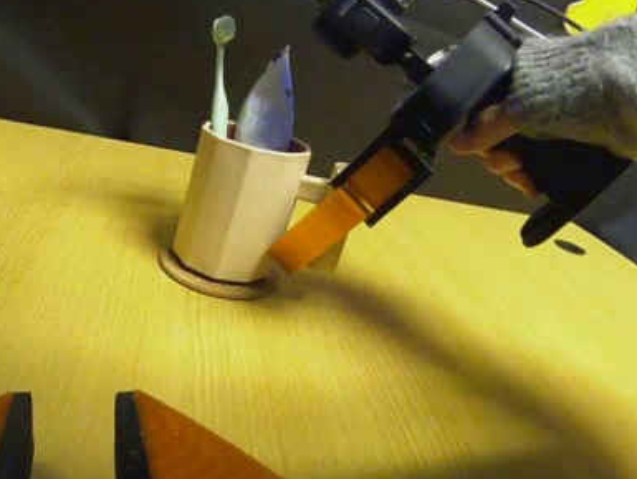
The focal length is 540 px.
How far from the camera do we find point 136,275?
34.7cm

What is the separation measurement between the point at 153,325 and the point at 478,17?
23.34 inches

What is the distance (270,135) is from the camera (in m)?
0.355

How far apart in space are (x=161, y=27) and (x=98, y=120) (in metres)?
0.158

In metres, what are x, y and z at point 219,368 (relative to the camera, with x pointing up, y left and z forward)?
(-0.081, 0.050, 0.285)

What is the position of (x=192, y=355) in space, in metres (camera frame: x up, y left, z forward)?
(-0.074, 0.066, 0.288)

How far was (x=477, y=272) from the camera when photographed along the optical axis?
1.817ft

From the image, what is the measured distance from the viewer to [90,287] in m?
0.313

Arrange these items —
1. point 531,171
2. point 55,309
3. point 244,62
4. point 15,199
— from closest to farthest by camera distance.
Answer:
point 55,309
point 531,171
point 15,199
point 244,62

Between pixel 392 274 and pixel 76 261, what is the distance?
0.912 ft

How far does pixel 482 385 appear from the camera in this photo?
0.349 metres

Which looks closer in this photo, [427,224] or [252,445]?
[252,445]

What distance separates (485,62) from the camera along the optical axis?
280mm

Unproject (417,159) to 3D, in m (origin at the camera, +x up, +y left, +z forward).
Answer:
(0.051, -0.063, 0.319)

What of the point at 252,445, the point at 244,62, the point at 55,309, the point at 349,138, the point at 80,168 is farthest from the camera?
the point at 349,138

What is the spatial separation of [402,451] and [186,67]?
1.709 ft

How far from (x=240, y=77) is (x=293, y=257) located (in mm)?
346

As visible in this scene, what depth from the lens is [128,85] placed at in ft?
1.907

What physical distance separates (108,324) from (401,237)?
37.2 centimetres

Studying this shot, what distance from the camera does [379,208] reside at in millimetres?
338

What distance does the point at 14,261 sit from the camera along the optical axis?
0.306 metres

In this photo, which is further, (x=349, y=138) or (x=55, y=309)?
(x=349, y=138)

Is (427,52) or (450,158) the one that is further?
(450,158)
